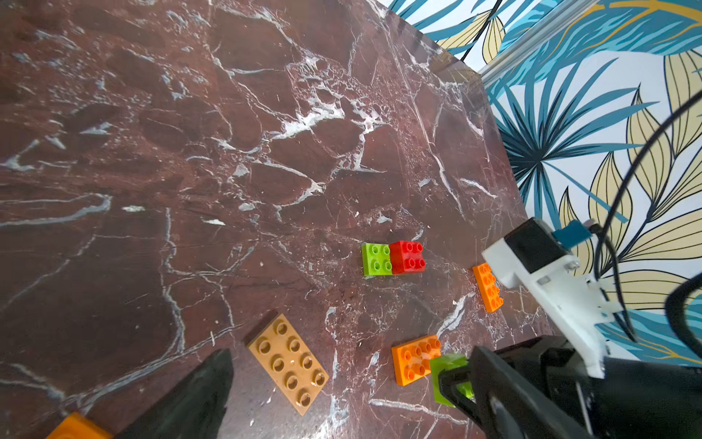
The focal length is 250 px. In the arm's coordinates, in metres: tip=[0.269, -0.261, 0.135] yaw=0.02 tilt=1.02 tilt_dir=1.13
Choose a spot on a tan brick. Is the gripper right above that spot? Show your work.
Tan brick: pixel (290, 363)
Where the gripper would land: (259, 345)
Offset right in the image ~ 0.025 m
Offset up in the image ~ -0.012 m
Image right, in the arm's axes = (cos(yaw), sin(yaw)) = (cos(0.02), sin(0.02)) = (1.000, 0.020)
Image up, in the arm's axes = (-sin(yaw), cos(yaw)) = (-0.020, 1.000)
Move = offset right * image right + offset up * image up = 0.025 * (1.000, 0.020) + (-0.012) * (-0.020, 1.000) = (0.025, -0.011) m
New position = tip + move = (0.269, -0.261) + (0.025, -0.011) = (0.294, -0.272) m
Length of the move = sqrt(0.025**2 + (-0.011)**2) = 0.027 m
Lined up (within 0.02 m)? 0.027 >= 0.02, so no
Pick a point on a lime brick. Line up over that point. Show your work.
Lime brick: pixel (438, 367)
Where the gripper would land: (259, 345)
Offset right in the image ~ 0.150 m
Offset up in the image ~ -0.021 m
Image right, in the arm's axes = (cos(yaw), sin(yaw)) = (cos(0.02), sin(0.02)) = (1.000, 0.020)
Image up, in the arm's axes = (-sin(yaw), cos(yaw)) = (-0.020, 1.000)
Move = offset right * image right + offset up * image up = 0.150 * (1.000, 0.020) + (-0.021) * (-0.020, 1.000) = (0.150, -0.018) m
New position = tip + move = (0.269, -0.261) + (0.150, -0.018) = (0.419, -0.279) m
Length of the move = sqrt(0.150**2 + (-0.018)**2) = 0.151 m
Already lined up (within 0.02 m)? 0.151 >= 0.02, so no
